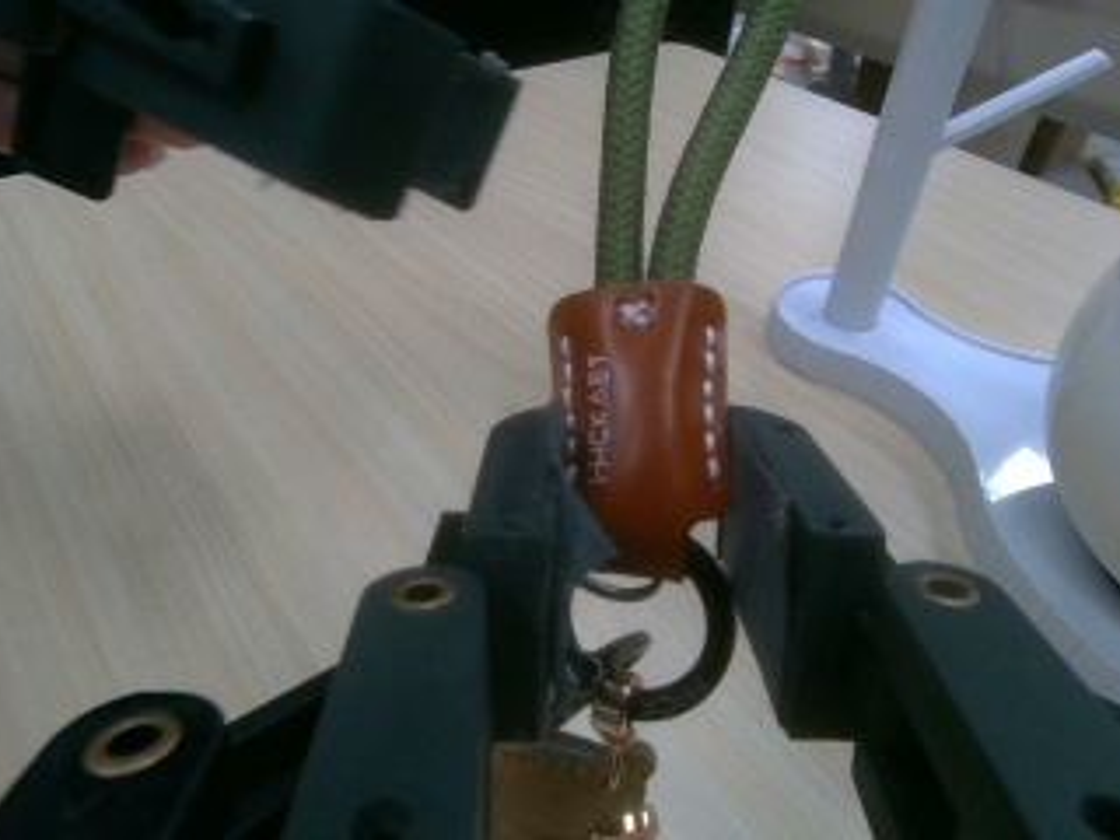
For it to be horizontally centred in the picture, the white stand at pixel column 957, row 386 would have to travel to the left.
In the photo, the brown leather tag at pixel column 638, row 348 appears, relative to the white stand at pixel column 957, row 386, more to the left.
toward the brown leather tag, the camera-relative depth direction for the white stand at pixel column 957, row 386: closer
